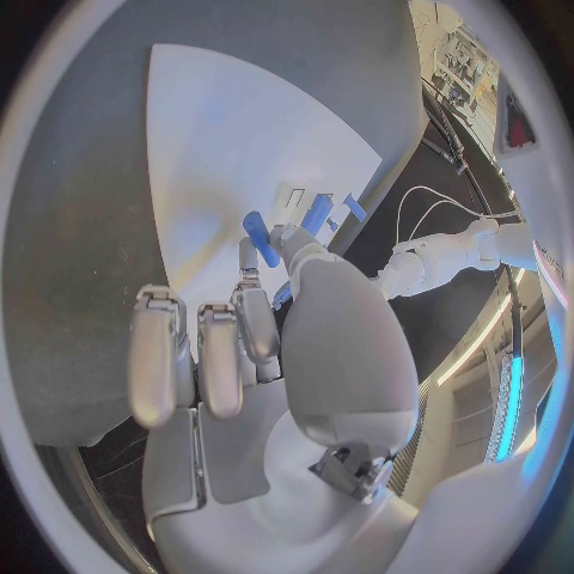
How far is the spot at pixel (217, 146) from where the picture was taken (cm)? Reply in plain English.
Looking through the camera, the spot at pixel (217, 146) is about 7.6 cm away.
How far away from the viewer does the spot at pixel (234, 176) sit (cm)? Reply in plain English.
Measured from the camera, the spot at pixel (234, 176) is 9.9 cm away.
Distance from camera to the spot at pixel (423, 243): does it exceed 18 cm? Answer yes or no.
Yes
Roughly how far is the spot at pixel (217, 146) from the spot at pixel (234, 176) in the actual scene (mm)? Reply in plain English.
The straight-line distance between the spot at pixel (217, 146) and the spot at pixel (234, 176) is 24 mm.
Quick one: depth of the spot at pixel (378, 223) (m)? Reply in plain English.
The spot at pixel (378, 223) appears at a camera distance of 0.643 m.
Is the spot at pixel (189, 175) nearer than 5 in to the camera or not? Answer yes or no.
Yes
